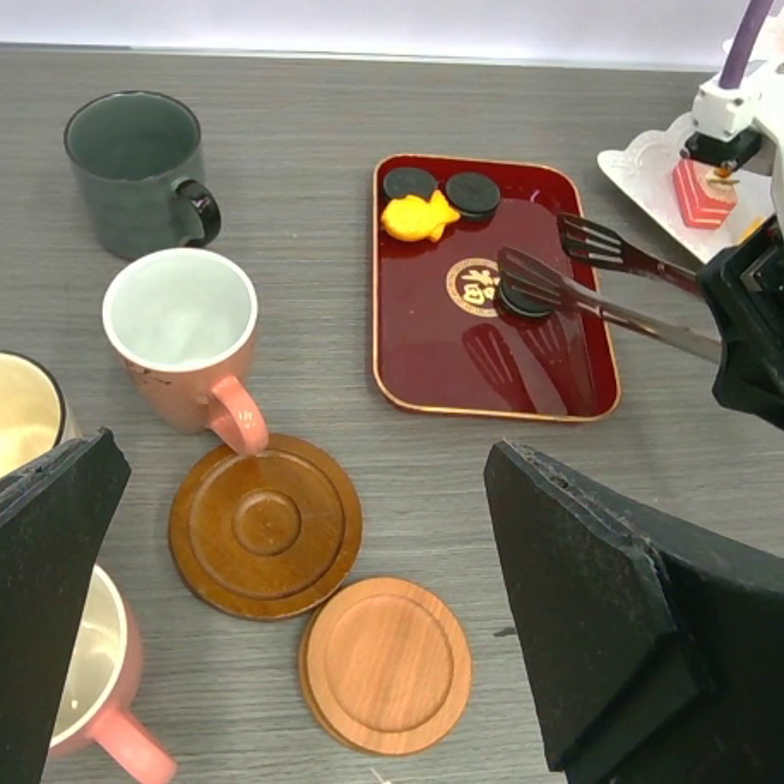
**Question:** Should a hand pushing the dark green mug at pixel (130, 141) toward the gripper rest on its right side, camera's view?
[a] yes
[b] no
**Answer:** b

**Question:** Where would the pink mug at pixel (180, 308) land, top or bottom, once the image is given a quarter-turn counterclockwise?
[a] bottom
[b] top
**Answer:** a

**Question:** After turning this image 90 degrees to the left, is the pink mug at pixel (180, 308) in the top or bottom half?
[a] bottom
[b] top
**Answer:** a

